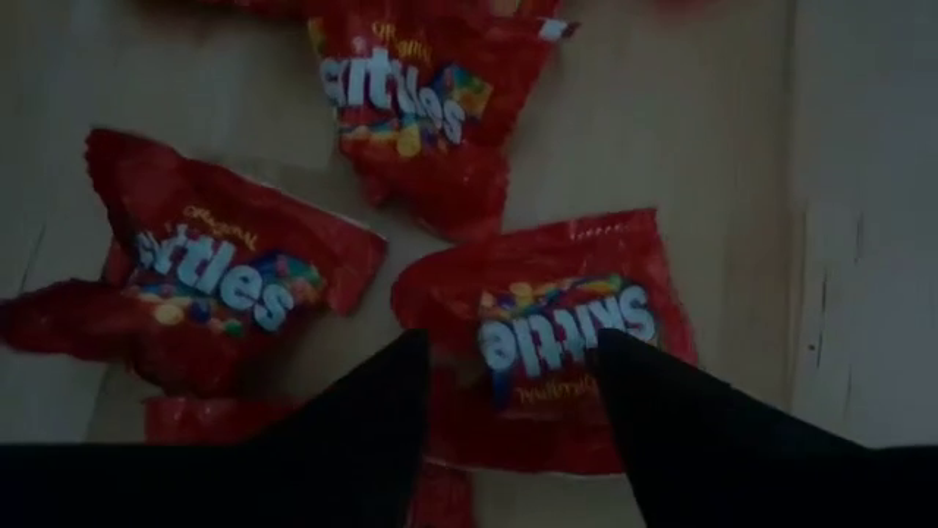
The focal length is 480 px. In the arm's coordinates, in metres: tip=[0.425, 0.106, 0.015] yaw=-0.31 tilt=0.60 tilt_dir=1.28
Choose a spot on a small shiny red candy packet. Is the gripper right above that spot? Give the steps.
Small shiny red candy packet: pixel (431, 66)
Spot straight below the gripper: (518, 348)
Error right in the picture ≈ -0.022 m
Error up in the picture ≈ 0.070 m
Picture right, in the arm's axes = (cos(yaw), sin(yaw)) = (cos(-0.31), sin(-0.31)) = (0.952, -0.305)
Picture up, in the arm's axes = (-sin(yaw), cos(yaw)) = (0.305, 0.952)
Move = error right × picture right + error up × picture up = -0.022 × (0.952, -0.305) + 0.070 × (0.305, 0.952) = (0.000, 0.073) m
Target = tip + move = (0.425, 0.106) + (0.000, 0.073) = (0.425, 0.179) m
Length of the move = √(0.000² + 0.073²) = 0.073 m
Lined up (within 0.02 m)? 0.073 ≥ 0.02, so no
